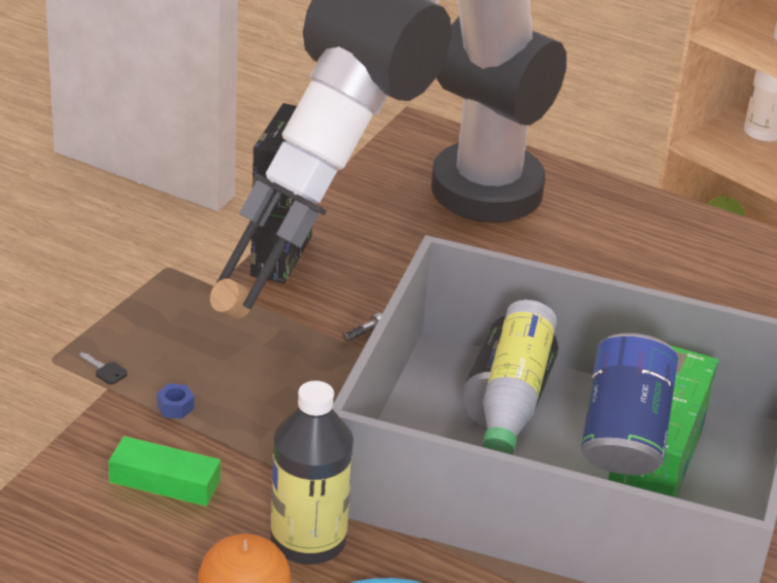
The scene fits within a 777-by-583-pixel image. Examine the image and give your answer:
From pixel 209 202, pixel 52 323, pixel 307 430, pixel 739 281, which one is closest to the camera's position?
pixel 307 430

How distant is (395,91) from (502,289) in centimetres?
23.5

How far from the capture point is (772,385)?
1.795m

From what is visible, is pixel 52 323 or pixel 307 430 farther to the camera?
pixel 52 323

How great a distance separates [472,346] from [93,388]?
1.388 metres

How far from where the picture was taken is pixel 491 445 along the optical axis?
1651 millimetres

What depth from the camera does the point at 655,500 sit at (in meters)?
1.542

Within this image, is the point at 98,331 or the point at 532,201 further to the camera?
the point at 532,201

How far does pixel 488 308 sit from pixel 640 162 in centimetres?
204.6

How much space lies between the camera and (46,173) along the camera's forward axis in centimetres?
365.1

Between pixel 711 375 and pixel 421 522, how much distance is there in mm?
320

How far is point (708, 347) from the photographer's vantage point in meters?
1.793

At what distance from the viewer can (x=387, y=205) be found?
2.087 metres

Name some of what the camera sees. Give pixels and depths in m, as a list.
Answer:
- key (106,370): 1.809 m
- nut (175,400): 1.784 m

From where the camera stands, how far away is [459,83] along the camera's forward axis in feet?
6.577

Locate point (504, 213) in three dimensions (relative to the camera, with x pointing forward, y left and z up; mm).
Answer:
(2062, -133, 90)

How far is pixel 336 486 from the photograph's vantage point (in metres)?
1.572

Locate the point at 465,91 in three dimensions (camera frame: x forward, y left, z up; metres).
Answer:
(2.008, -0.086, 0.223)
